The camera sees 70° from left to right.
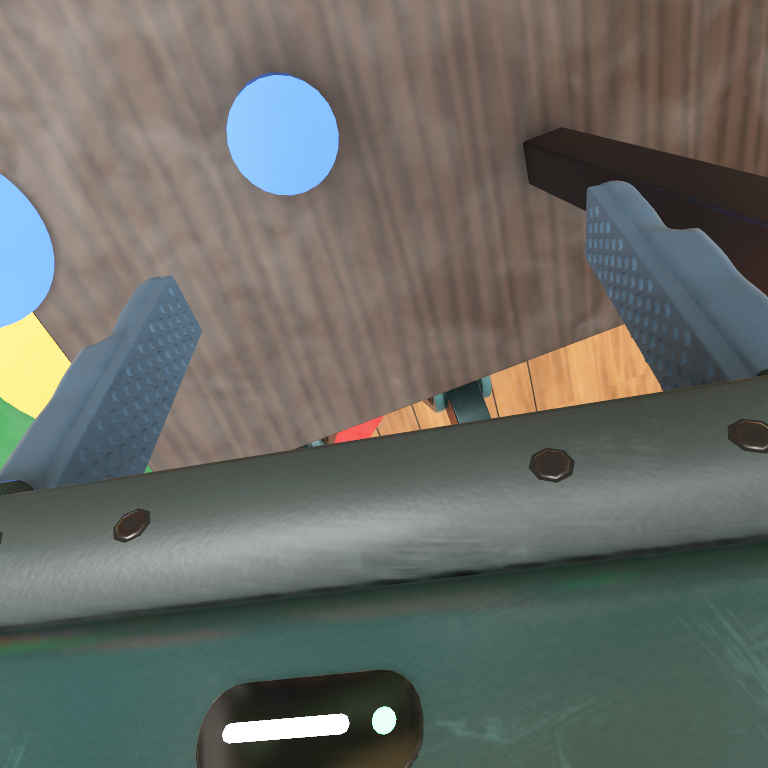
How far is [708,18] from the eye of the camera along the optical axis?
1.162 feet

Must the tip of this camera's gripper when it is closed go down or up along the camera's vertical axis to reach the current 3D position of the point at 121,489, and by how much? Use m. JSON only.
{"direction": "down", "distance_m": 0.046}

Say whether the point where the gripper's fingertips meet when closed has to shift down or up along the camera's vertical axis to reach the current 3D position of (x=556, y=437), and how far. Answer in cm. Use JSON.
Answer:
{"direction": "down", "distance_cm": 3.9}

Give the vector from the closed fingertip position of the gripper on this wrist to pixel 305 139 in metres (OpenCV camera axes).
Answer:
(-0.041, -0.101, 0.149)

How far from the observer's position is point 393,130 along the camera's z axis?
13.85 inches

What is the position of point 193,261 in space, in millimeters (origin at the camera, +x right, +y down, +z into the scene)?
(-129, -83, 369)

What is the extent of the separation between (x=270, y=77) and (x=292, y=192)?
58 millimetres

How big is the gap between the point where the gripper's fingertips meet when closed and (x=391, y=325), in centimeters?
27.4

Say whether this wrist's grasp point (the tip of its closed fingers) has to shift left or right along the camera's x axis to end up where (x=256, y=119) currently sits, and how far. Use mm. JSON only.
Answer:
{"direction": "left", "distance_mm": 66}

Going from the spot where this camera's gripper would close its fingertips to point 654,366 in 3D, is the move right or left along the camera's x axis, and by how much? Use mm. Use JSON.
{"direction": "right", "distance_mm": 55}

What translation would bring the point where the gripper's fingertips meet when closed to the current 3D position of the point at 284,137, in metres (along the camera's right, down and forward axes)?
(-0.052, -0.101, 0.147)

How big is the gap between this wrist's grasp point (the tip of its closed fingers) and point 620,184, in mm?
63

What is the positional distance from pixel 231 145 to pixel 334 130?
0.06 meters

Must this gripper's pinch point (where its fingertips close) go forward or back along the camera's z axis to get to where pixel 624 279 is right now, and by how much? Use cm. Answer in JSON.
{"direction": "back", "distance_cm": 3.2}

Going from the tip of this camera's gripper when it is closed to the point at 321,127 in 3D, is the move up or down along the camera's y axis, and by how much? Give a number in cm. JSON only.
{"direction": "up", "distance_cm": 10.7}

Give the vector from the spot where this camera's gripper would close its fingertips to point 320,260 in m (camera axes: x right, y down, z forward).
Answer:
(-0.043, -0.055, 0.237)

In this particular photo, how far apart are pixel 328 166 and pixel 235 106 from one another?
0.06 metres

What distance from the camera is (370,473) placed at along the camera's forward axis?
0.07 m

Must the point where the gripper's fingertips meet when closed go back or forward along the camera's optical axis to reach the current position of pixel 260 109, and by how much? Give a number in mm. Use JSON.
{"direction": "forward", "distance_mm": 138}

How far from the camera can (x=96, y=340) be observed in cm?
38.4
